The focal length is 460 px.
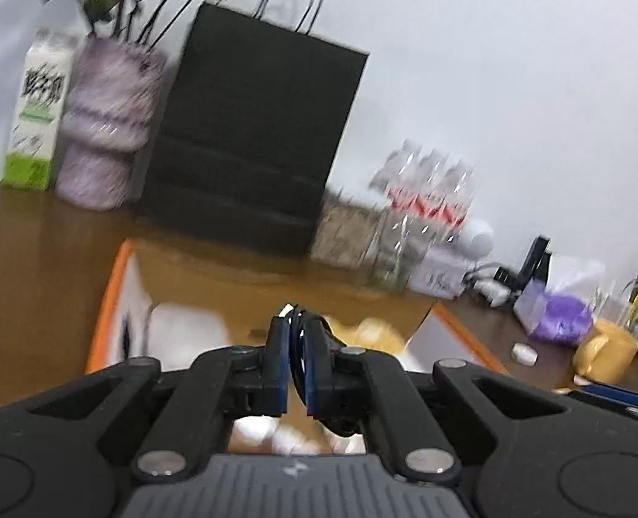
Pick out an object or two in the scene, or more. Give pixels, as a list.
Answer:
- cable (297, 318)

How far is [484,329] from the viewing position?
689 mm

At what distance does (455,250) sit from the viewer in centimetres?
84.9

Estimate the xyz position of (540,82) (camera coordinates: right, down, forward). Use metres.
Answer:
(0.464, -0.352, 0.817)

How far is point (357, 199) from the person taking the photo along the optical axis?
2.294 ft

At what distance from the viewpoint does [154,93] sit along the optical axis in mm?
590

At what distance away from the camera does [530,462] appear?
0.192 feet

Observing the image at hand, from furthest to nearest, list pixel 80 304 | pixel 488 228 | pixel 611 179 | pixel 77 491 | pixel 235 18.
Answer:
pixel 611 179 > pixel 488 228 > pixel 235 18 > pixel 80 304 > pixel 77 491

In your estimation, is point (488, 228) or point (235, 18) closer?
point (235, 18)

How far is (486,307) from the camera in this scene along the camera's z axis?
2.588 ft

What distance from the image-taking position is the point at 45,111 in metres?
0.55

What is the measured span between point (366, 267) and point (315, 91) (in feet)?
0.98

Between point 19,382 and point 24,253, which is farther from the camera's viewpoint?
point 24,253

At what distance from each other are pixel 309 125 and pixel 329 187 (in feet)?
0.33

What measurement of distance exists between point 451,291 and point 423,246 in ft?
0.31

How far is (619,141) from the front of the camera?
36.50 inches

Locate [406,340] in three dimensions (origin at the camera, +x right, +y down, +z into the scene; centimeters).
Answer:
(10.0, 9.3, 51.1)

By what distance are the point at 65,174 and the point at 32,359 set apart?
0.39 meters
